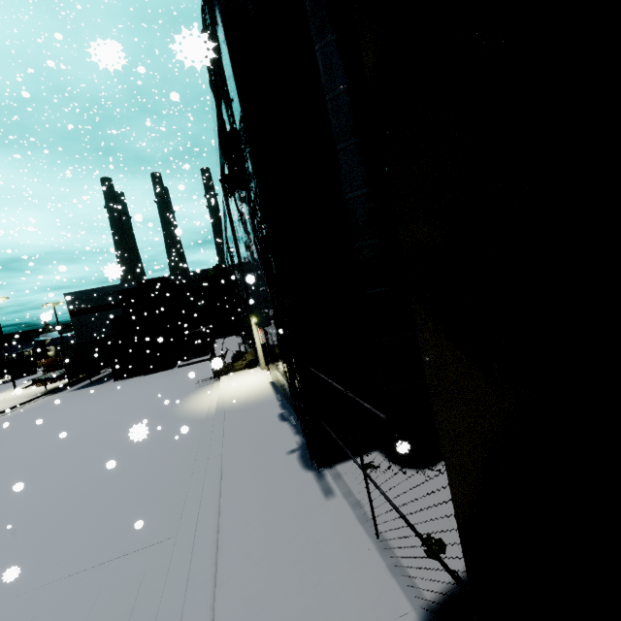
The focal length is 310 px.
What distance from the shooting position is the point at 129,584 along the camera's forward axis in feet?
14.7

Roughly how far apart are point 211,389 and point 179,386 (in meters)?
3.63

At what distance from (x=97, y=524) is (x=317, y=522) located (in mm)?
4749

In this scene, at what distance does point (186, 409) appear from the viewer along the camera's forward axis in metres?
13.0

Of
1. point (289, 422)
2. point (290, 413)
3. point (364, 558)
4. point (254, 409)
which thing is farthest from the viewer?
point (254, 409)

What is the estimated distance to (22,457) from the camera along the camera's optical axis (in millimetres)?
11367

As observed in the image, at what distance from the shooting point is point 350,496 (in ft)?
16.3

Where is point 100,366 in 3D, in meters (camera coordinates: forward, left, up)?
(26.94, 18.22, -4.84)

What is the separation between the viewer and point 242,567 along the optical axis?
4.02m

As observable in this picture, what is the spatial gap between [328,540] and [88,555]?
4.31 metres

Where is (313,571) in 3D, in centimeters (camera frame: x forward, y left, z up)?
(373, -4, -314)

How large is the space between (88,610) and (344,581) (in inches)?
141

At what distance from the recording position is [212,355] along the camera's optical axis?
17.4 metres

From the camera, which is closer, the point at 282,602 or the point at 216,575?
the point at 282,602

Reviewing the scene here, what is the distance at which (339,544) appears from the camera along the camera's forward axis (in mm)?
4047

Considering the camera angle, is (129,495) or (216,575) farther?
(129,495)

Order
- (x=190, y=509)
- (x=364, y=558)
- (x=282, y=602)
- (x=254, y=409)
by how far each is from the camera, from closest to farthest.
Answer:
(x=282, y=602)
(x=364, y=558)
(x=190, y=509)
(x=254, y=409)

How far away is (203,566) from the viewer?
414 centimetres

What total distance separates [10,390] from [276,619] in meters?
47.9

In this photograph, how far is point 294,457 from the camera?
6586 millimetres

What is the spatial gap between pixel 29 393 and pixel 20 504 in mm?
28810

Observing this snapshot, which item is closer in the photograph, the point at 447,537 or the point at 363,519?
the point at 447,537

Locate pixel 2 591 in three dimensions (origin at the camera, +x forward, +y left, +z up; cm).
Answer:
(489, 486, -443)
